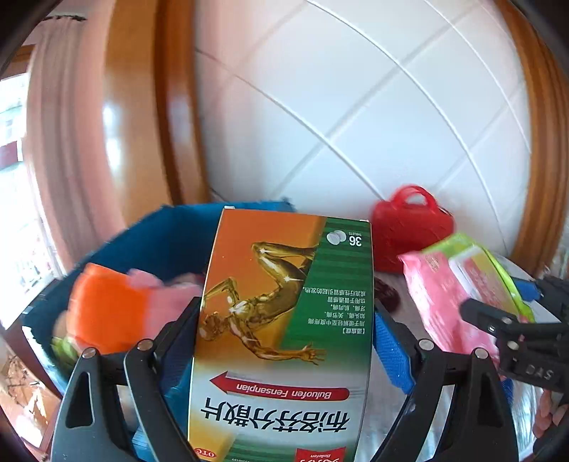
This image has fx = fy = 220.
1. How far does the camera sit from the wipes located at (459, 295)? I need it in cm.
13.5 cm
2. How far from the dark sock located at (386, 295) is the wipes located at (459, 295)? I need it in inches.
18.9 in
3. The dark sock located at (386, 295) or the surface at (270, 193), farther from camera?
the surface at (270, 193)
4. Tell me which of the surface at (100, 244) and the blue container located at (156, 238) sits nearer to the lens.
the blue container located at (156, 238)
